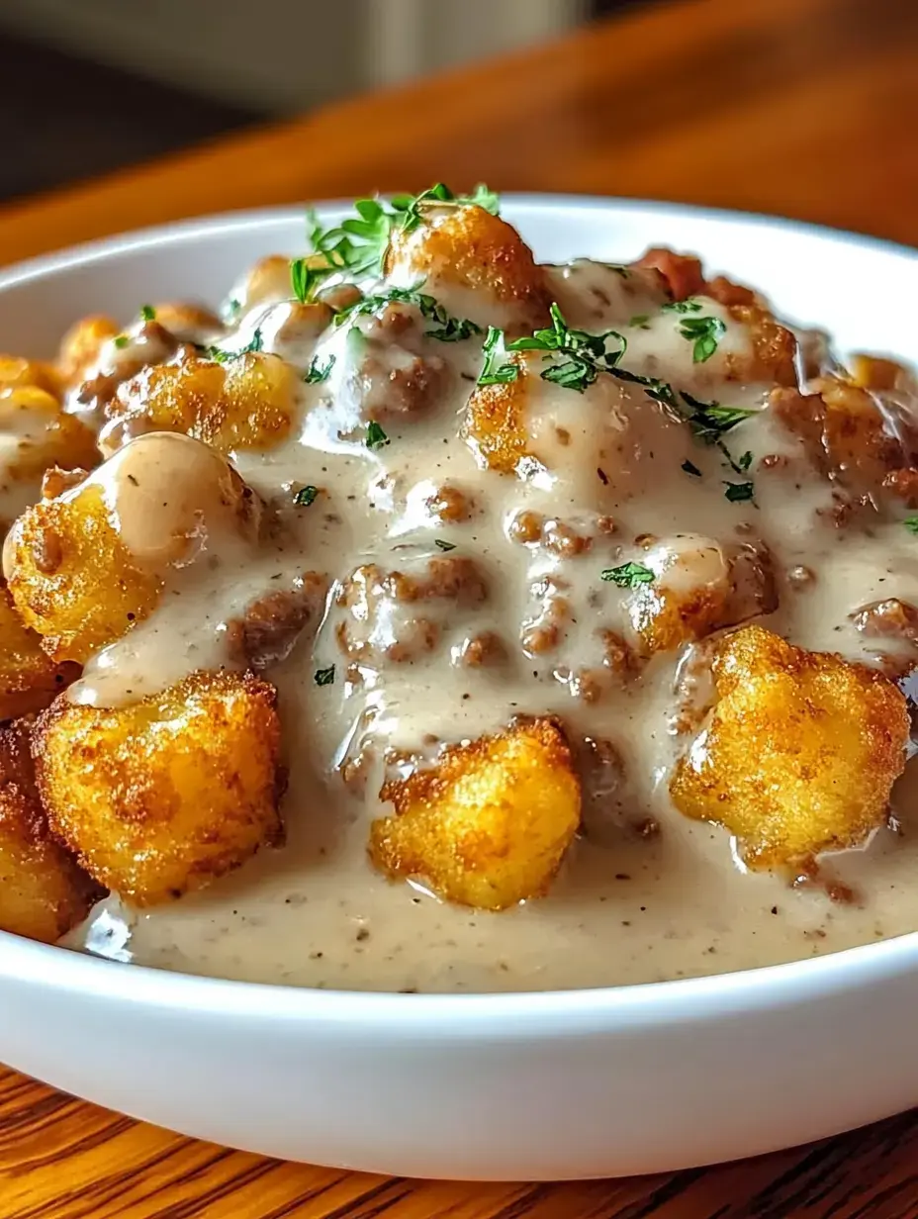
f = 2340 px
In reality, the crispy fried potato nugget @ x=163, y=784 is 30 millimeters wide.
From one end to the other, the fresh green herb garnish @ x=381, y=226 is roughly 28 millimeters.
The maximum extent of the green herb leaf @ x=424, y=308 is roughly 20 millimeters.
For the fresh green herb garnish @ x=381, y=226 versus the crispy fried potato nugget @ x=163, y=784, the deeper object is the fresh green herb garnish.
